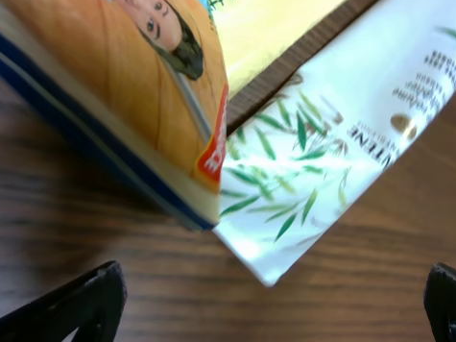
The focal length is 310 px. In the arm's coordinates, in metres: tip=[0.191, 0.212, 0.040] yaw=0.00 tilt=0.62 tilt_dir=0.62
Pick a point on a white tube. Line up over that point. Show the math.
White tube: pixel (354, 149)
Going straight down, the gripper lands at: (228, 246)
Error right in the picture ≈ 0.046 m
Error up in the picture ≈ 0.039 m
Picture right, in the arm's axes = (cos(yaw), sin(yaw)) = (cos(0.00), sin(0.00)) = (1.000, 0.000)
Picture up, in the arm's axes = (-sin(yaw), cos(yaw)) = (0.000, 1.000)
Move = error right × picture right + error up × picture up = 0.046 × (1.000, 0.000) + 0.039 × (0.000, 1.000) = (0.046, 0.039) m
Target = tip + move = (0.191, 0.212) + (0.046, 0.039) = (0.237, 0.251) m
Distance to move = √(0.046² + 0.039²) = 0.060 m
Lined up already (within 0.02 m)? 0.060 ≥ 0.02, so no
